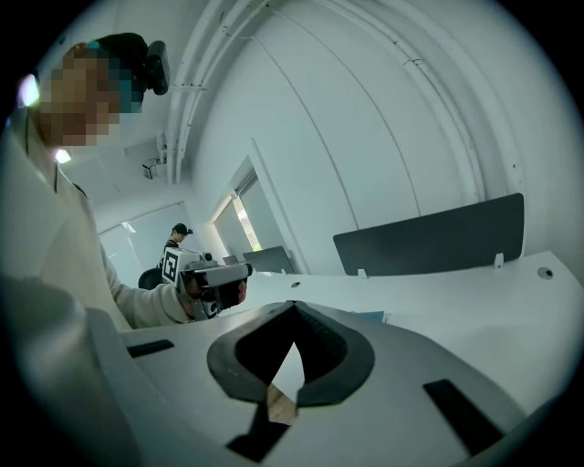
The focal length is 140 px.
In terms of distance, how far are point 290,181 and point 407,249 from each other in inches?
29.52

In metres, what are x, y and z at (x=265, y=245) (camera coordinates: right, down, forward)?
(-0.360, 0.162, 1.723)

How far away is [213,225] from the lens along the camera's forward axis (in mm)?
2754

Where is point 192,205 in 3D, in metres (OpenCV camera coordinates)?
(-2.133, -0.584, 2.525)

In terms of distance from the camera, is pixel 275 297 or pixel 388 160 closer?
pixel 388 160

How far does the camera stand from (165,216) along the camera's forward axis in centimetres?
214.3

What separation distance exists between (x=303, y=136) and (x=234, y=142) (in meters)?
0.813

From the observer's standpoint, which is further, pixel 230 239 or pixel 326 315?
pixel 230 239

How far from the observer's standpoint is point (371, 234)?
53.8cm

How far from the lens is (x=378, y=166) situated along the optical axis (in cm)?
52.9

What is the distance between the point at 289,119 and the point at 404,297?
107.9cm

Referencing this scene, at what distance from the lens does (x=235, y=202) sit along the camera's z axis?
1.799m

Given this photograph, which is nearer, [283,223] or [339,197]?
[339,197]

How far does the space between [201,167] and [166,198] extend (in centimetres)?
118.3

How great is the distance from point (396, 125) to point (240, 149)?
118.3 cm

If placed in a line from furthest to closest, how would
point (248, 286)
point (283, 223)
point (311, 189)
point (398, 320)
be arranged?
point (248, 286), point (283, 223), point (311, 189), point (398, 320)

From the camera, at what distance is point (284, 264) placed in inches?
42.06

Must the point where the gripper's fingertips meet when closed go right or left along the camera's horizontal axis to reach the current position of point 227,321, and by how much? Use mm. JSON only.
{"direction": "left", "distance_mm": 32}

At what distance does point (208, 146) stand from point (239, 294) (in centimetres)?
207.5

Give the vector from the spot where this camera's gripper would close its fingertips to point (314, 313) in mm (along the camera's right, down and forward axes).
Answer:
(22, 3, -19)

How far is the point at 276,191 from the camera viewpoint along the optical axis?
98.4cm

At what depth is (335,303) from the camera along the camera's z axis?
568mm

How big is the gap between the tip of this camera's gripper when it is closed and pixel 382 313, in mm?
444

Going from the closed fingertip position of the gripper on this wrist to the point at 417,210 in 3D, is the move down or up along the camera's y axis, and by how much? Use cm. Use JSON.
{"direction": "up", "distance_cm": 15.3}

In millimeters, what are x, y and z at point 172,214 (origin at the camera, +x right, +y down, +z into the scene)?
(-2426, -369, 2246)

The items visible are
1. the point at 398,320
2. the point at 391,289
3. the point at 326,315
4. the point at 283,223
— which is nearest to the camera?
the point at 326,315

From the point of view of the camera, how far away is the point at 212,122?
4.194ft
